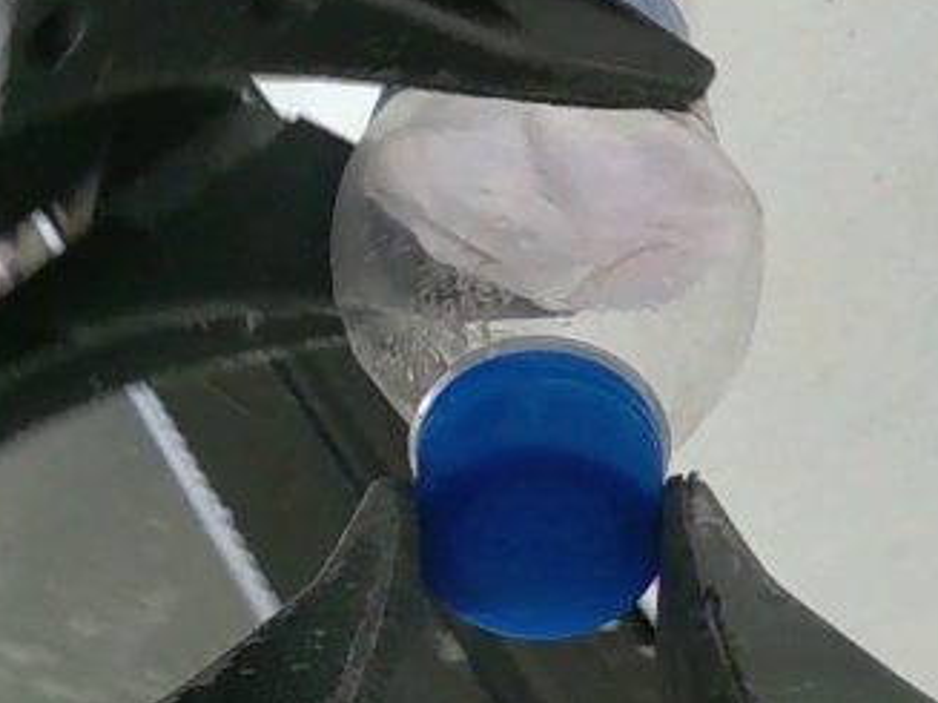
Hey, which is nearer the camera, the bottle at x=543, y=242 or the blue cap at x=543, y=428?
=> The blue cap sits closer.
I'd like to know the width of the blue cap at x=543, y=428.
=> 1.1 inches, roughly.
From the bottle at x=543, y=242, how far is the blue cap at x=543, y=428?
=> That's roughly 1.9 inches.
